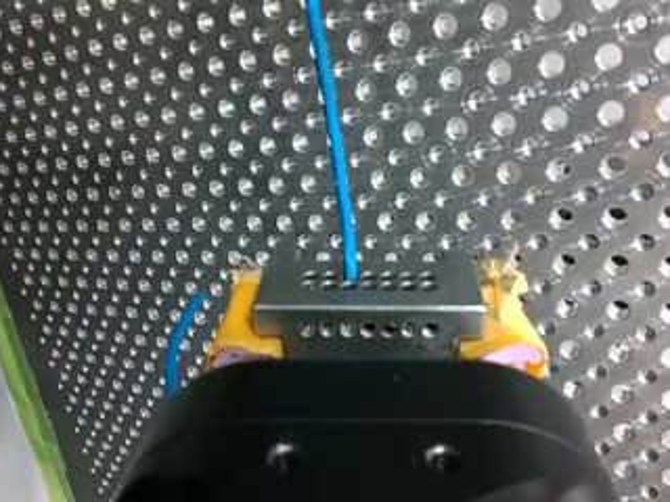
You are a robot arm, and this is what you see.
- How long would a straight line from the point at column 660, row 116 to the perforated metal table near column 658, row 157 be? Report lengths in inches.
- 0.6 in
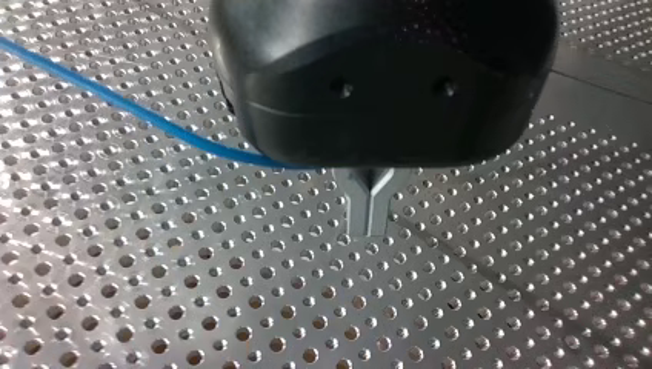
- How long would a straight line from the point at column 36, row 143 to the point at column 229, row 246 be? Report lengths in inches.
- 5.8 in
